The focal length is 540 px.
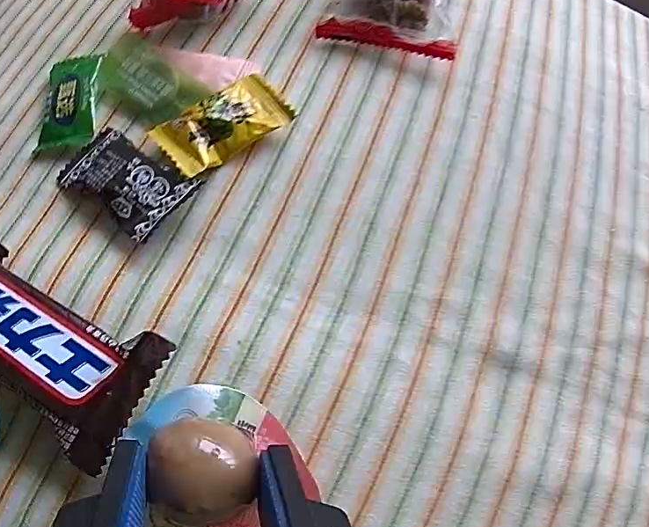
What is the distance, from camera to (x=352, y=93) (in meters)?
0.193

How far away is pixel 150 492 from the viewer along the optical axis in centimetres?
10.7

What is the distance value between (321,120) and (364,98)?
2.0 cm

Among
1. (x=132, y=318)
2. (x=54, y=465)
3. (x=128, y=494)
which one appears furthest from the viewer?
(x=132, y=318)

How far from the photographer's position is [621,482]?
5.52 inches

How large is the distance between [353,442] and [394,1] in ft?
0.527

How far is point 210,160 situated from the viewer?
0.564ft

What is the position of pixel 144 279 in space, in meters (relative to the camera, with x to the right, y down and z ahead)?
(-0.054, 0.004, 0.158)

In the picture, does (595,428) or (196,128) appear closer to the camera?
(595,428)

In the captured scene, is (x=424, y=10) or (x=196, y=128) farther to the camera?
(x=424, y=10)

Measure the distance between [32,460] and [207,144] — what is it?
0.372 ft

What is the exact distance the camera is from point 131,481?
92mm

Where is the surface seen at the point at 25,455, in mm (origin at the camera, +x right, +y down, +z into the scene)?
(-84, 55, 131)

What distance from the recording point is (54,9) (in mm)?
213

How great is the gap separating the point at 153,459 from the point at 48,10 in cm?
21.6

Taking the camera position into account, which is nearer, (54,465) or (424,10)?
(54,465)

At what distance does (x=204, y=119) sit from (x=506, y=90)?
118 millimetres

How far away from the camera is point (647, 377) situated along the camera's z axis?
0.155 metres

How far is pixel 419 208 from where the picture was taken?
174 millimetres

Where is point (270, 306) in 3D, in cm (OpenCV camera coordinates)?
(-1.6, 1.2, 15.7)

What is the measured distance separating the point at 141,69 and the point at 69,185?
5.2 centimetres

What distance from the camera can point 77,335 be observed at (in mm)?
129

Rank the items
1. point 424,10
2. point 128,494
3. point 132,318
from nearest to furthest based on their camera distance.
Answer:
point 128,494, point 132,318, point 424,10
